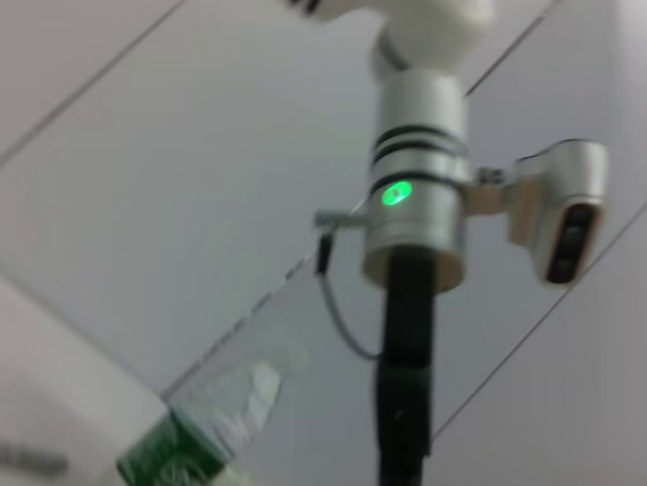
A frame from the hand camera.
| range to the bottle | 0.468 m. |
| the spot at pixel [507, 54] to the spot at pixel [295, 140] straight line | 0.405 m. |
